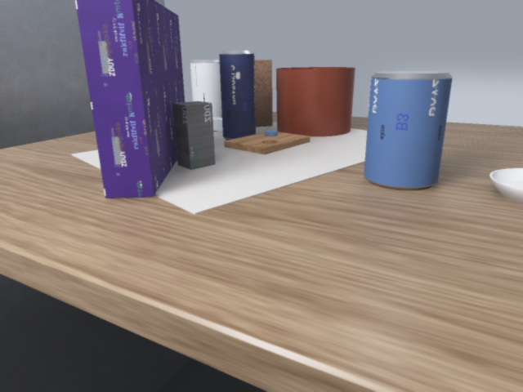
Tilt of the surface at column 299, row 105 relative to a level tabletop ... 89°
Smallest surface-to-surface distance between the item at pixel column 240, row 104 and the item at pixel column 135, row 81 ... 2.3 inches
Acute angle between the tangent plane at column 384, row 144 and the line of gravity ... 0°
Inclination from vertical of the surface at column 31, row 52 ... 0°
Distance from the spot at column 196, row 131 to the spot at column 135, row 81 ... 5.0 inches
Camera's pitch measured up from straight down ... 71°
